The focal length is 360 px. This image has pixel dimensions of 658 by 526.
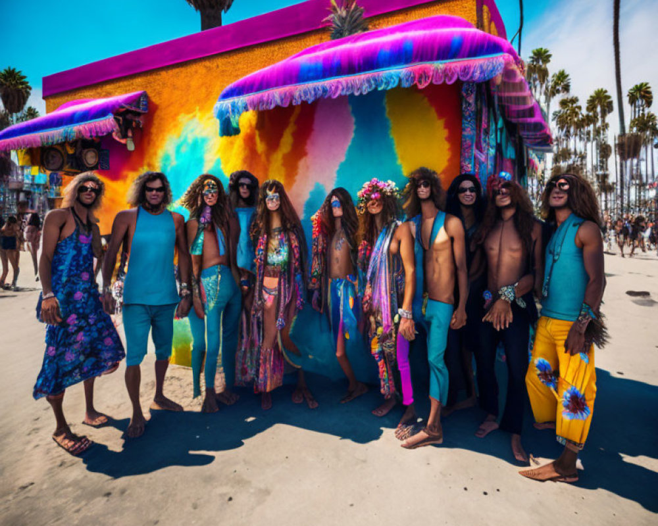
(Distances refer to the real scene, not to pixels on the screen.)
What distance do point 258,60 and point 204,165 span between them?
1.54 metres

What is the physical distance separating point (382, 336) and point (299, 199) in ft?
6.42

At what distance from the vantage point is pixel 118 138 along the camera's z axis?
495 cm

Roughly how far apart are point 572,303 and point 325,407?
7.54ft

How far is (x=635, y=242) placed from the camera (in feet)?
58.4

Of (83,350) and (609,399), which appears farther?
(609,399)

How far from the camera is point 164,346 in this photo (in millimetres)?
3387

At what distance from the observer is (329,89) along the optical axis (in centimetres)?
324

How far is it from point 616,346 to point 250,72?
628 cm

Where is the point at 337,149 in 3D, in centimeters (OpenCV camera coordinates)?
(10, -127, 402)

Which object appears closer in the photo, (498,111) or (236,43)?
(498,111)

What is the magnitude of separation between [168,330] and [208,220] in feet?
3.59

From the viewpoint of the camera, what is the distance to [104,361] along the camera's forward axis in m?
3.12

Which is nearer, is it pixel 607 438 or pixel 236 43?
pixel 607 438

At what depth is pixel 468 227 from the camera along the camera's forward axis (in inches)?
133

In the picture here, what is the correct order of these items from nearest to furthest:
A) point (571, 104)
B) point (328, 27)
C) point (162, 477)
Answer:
point (162, 477) < point (328, 27) < point (571, 104)

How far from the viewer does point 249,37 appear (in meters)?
4.71

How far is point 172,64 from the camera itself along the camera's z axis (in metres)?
5.19

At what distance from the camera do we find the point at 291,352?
3742 millimetres

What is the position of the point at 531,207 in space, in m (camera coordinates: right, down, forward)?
(1.65, -0.45, 2.94)

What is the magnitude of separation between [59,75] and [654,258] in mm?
21472

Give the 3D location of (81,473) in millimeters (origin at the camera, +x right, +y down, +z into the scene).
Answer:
(-1781, 1511, 2584)

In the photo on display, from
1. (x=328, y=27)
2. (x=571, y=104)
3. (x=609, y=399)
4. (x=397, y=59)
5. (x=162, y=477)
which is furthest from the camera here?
(x=571, y=104)
